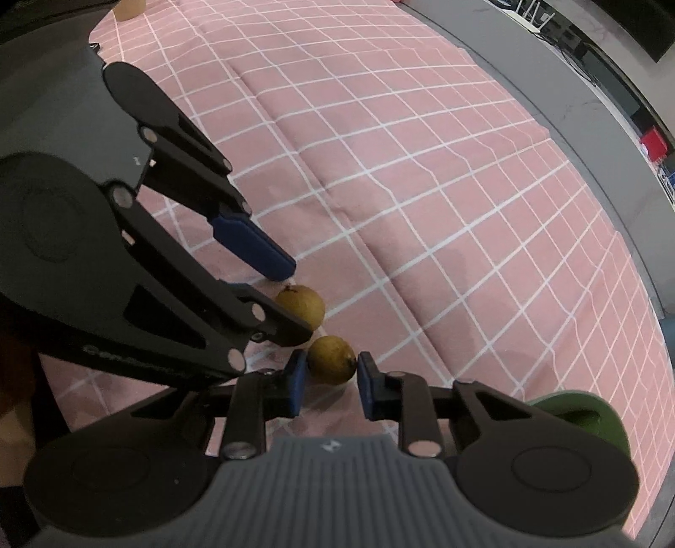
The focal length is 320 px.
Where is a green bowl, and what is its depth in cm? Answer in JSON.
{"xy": [584, 409], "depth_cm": 11.8}
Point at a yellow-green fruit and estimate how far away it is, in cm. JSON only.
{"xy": [331, 360], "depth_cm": 14.3}
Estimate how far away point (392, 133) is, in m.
0.250
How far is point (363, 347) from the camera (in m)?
0.183
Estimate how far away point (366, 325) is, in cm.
18.8
